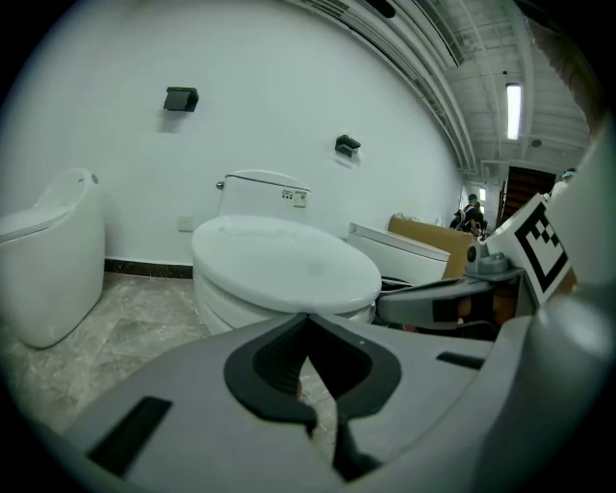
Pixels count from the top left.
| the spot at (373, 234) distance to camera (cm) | 86 |
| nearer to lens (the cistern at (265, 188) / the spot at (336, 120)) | cistern at (265, 188) |
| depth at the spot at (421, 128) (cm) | 140 |
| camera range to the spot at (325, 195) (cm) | 104 |
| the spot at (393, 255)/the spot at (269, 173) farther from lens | spot at (393, 255) |
